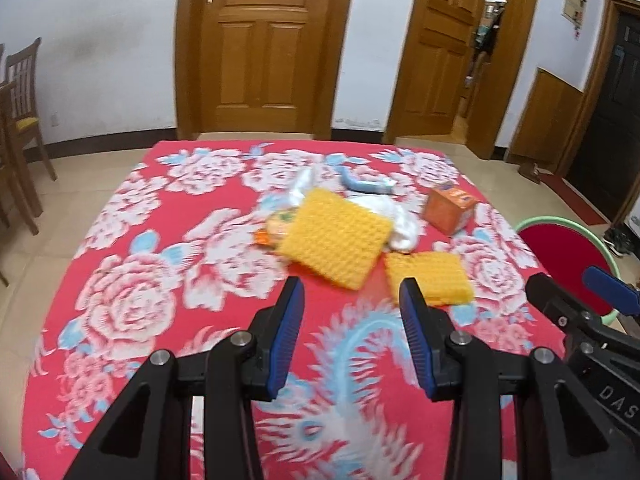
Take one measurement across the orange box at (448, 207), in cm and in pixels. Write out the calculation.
Actual size ≈ 5.4 cm
Edge pixels: (436, 227), (460, 188)
Apparent size = sqrt((460 - 436)^2 + (227 - 188)^2) = 46 px
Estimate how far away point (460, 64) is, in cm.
200.6
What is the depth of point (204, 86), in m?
1.502
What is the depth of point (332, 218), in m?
0.252
